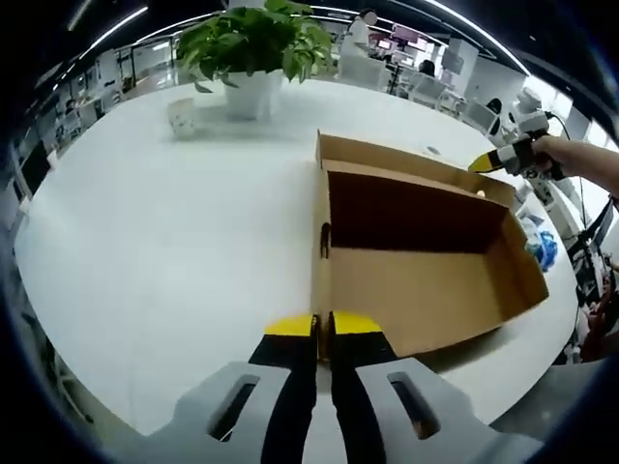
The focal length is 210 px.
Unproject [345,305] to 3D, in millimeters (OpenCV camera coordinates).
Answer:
(26, 79, 185)

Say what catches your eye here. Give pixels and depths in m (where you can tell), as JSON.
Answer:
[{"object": "white table", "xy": [155, 242], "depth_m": 0.205}, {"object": "small white cup", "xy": [180, 116], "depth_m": 0.323}, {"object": "potted plant", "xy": [253, 43]}, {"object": "brown cardboard shoe box", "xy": [426, 280], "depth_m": 0.210}]

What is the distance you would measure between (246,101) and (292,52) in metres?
0.172

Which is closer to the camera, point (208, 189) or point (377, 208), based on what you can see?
point (377, 208)

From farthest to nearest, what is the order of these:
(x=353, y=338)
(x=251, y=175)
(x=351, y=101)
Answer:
1. (x=351, y=101)
2. (x=251, y=175)
3. (x=353, y=338)

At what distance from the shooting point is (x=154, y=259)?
0.625 feet

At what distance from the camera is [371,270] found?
0.704 ft

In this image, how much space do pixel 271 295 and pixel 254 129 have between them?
0.361 m

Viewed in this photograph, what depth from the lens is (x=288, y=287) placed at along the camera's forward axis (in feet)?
0.659

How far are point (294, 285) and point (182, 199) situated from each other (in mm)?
210

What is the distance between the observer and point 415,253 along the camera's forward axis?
0.232 metres

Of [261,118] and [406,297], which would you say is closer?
[406,297]

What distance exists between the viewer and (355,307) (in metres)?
0.185

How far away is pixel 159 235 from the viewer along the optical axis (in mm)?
212

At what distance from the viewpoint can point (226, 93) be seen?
37.6cm

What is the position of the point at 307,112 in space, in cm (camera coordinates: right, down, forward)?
(-3.1, -29.8, 49.3)

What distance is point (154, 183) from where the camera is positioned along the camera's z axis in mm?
269

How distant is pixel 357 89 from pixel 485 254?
0.852 m
